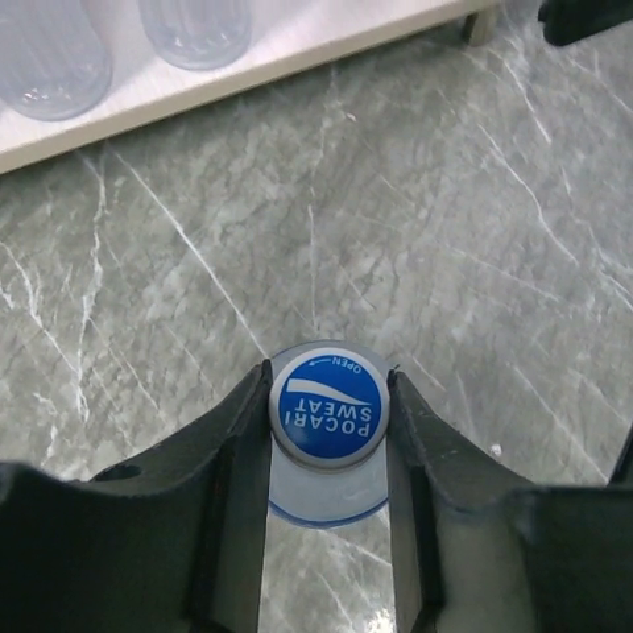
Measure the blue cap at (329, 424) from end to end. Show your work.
Actual size ≈ 2.8 cm
Edge pixels: (329, 347), (329, 468)
Size in the image = 468 - 347 = 121 px
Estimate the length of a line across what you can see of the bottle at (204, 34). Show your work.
Actual size ≈ 6.0 cm
Edge pixels: (147, 34), (249, 34)
Size in the image = 249 - 147 = 102 px
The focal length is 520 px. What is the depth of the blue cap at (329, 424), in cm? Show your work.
Distance from the camera = focal length × actual size / size in the image = 520 × 2.8 / 121 = 12.0 cm
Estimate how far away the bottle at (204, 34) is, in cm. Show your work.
Distance from the camera = focal length × actual size / size in the image = 520 × 6.0 / 102 = 30.6 cm
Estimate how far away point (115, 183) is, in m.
0.360
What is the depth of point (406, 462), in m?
0.098
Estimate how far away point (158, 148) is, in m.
0.371
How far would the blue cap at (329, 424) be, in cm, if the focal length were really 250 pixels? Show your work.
Distance from the camera = focal length × actual size / size in the image = 250 × 2.8 / 121 = 5.8 cm
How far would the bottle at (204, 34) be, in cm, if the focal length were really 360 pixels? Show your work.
Distance from the camera = focal length × actual size / size in the image = 360 × 6.0 / 102 = 21.2 cm
